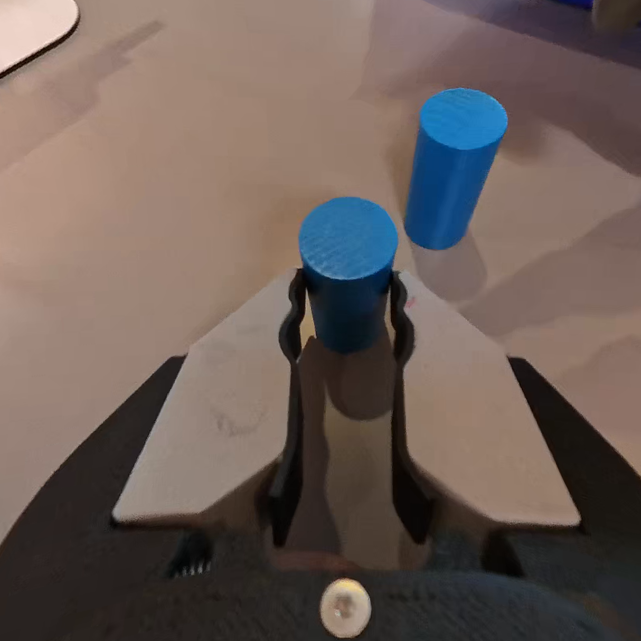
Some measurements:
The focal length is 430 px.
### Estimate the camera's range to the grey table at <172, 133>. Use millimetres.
about 231 mm

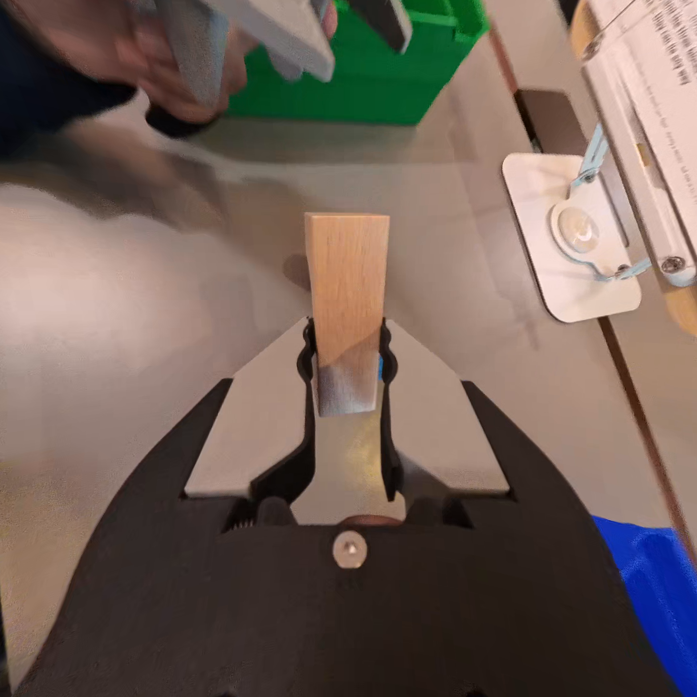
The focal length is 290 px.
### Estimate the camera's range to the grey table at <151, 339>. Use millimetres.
about 226 mm

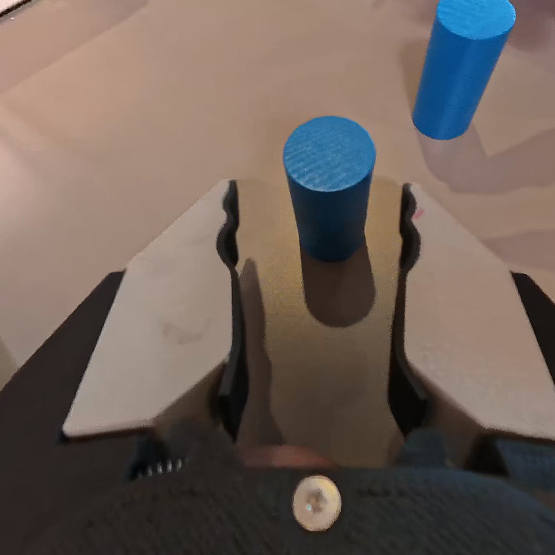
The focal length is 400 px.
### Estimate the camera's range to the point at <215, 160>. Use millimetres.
about 200 mm

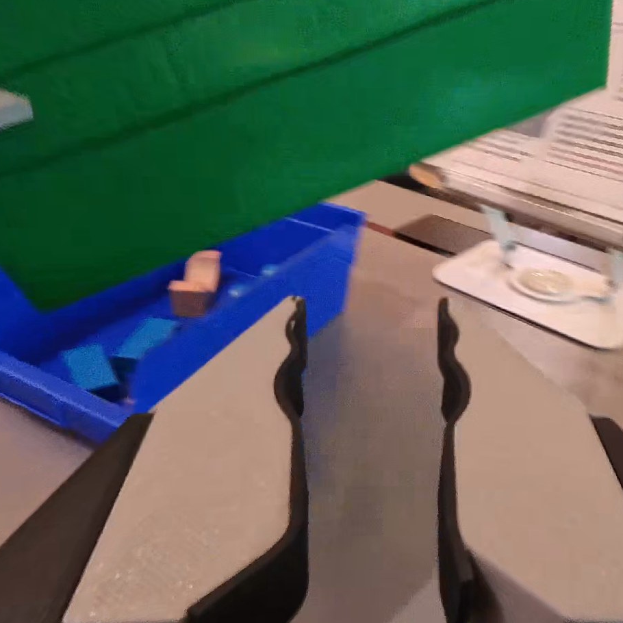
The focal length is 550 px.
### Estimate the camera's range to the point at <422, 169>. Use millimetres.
about 587 mm

